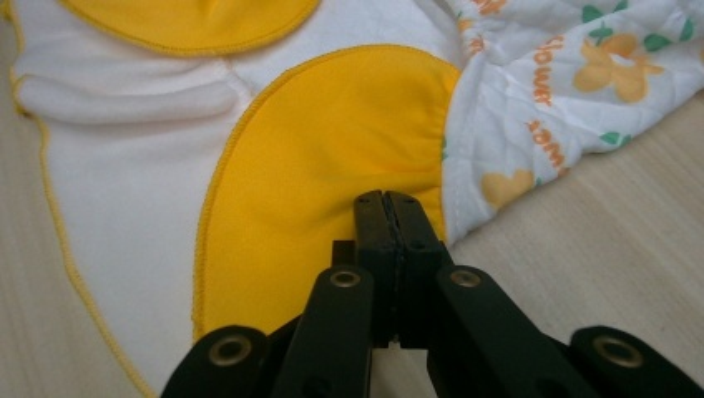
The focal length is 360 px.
Query: Estimate depth: point (37, 367). Roughly is fine. Reply in plain English.
Result: It's about 109 mm away.
Query: Estimate depth: point (493, 246). Roughly is fine. Reply in plain English.
Result: It's about 117 mm away.
Query: Estimate depth: point (45, 360). Roughly is fine. Reply in plain English.
Result: It's about 110 mm away.
Query: Estimate depth: point (331, 47). Roughly is fine. Reply in plain English.
Result: It's about 143 mm away.
Query: Estimate depth: point (600, 226). Roughly is fine. Reply in plain English.
Result: It's about 117 mm away.
